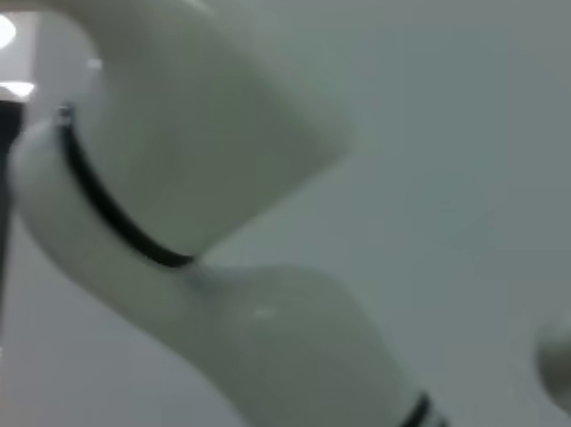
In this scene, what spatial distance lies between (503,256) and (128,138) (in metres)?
0.364

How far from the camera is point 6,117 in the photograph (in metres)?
6.103

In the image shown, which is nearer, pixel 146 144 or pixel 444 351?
pixel 146 144

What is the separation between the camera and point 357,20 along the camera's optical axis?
0.716 m

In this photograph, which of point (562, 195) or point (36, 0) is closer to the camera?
point (36, 0)

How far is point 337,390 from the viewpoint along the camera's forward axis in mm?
425

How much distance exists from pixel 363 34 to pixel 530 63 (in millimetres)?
101

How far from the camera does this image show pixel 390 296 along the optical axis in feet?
2.315

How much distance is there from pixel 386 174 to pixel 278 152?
0.335 metres

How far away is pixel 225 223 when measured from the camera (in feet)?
1.301

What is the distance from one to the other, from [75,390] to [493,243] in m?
0.267

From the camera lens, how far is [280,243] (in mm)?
717

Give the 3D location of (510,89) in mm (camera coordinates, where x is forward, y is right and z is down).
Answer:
(700, 133, -74)

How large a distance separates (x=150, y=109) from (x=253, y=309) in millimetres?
86

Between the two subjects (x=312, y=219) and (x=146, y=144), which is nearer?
(x=146, y=144)

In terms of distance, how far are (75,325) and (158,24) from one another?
0.394 metres

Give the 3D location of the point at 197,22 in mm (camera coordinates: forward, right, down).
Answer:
(373, -27, -59)

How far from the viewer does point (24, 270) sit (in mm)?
744

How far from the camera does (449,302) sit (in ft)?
2.297

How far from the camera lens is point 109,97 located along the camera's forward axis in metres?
0.385

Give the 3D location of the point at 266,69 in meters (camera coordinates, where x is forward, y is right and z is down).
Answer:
(0.373, -0.006, -0.045)
